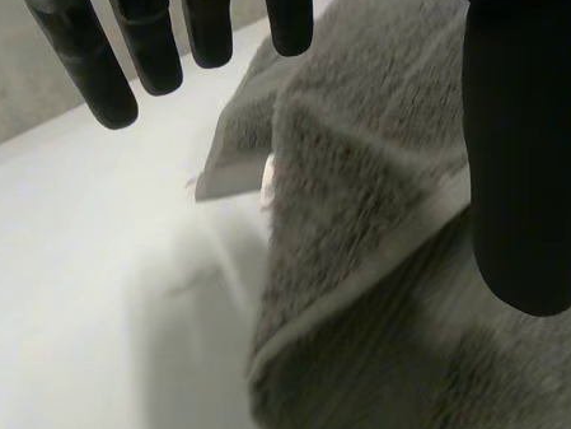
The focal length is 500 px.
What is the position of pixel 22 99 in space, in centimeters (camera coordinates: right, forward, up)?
(-36.2, 69.1, 15.8)

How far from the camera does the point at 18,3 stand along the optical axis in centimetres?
64.4

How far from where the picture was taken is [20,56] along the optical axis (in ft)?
2.198

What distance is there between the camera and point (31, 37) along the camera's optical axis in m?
0.664

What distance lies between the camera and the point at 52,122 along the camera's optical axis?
2.254 feet

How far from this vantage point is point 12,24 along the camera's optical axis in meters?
0.652

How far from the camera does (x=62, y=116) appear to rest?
2.305 ft

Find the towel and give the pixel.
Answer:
[399, 323]

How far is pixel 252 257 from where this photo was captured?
229mm

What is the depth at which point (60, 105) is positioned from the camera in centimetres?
70.8
